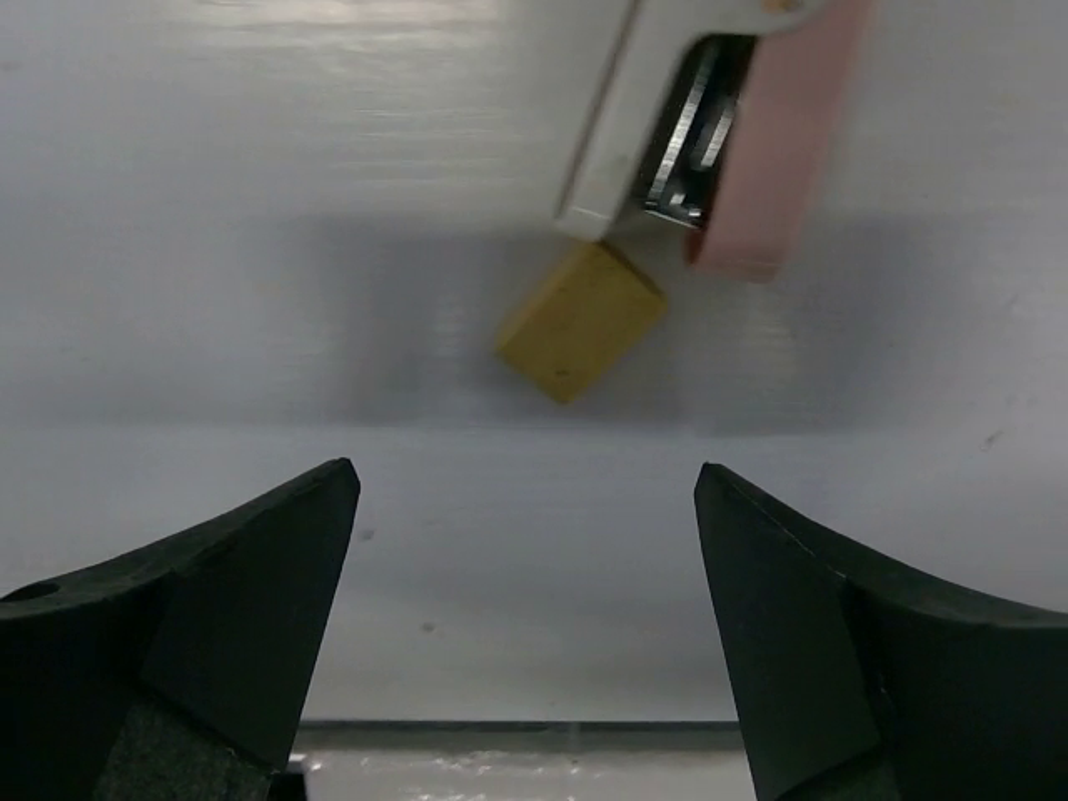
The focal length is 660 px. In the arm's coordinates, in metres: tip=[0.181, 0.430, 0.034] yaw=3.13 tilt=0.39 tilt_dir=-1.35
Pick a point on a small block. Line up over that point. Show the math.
Small block: pixel (594, 307)
Spot straight below the gripper: (533, 436)
Error right in the picture ≈ 0.015 m
Error up in the picture ≈ 0.039 m
Picture right, in the arm's axes = (cos(yaw), sin(yaw)) = (cos(3.13), sin(3.13)) = (-1.000, 0.012)
Picture up, in the arm's axes = (-sin(yaw), cos(yaw)) = (-0.012, -1.000)
Move = error right * picture right + error up * picture up = 0.015 * (-1.000, 0.012) + 0.039 * (-0.012, -1.000) = (-0.015, -0.039) m
Target = tip + move = (0.181, 0.430) + (-0.015, -0.039) = (0.166, 0.391) m
Length of the move = sqrt((-0.015)^2 + (-0.039)^2) = 0.042 m
Already lined up (within 0.02 m)? 0.042 >= 0.02, so no
